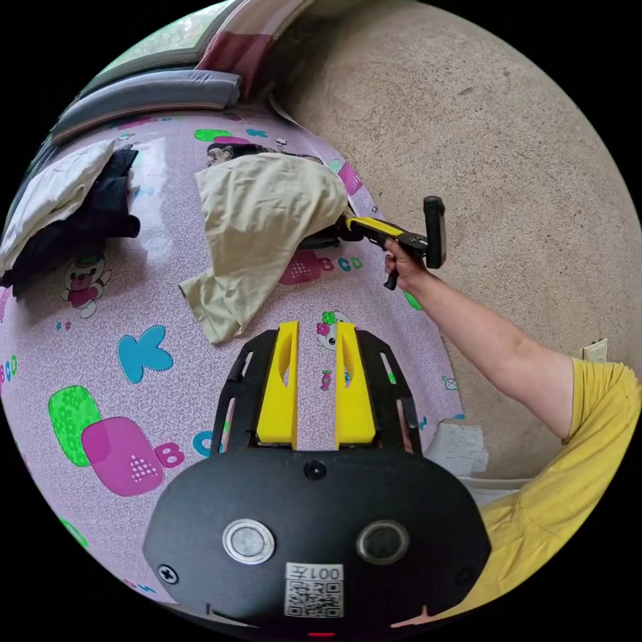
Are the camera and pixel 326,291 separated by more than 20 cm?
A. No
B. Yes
B
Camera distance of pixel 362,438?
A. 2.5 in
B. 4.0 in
A
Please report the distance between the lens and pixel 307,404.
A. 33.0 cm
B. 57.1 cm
A
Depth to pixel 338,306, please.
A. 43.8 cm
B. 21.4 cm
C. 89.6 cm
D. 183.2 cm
A
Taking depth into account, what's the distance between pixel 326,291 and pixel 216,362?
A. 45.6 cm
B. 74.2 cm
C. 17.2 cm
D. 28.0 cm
D
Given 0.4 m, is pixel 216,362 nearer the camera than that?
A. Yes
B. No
A
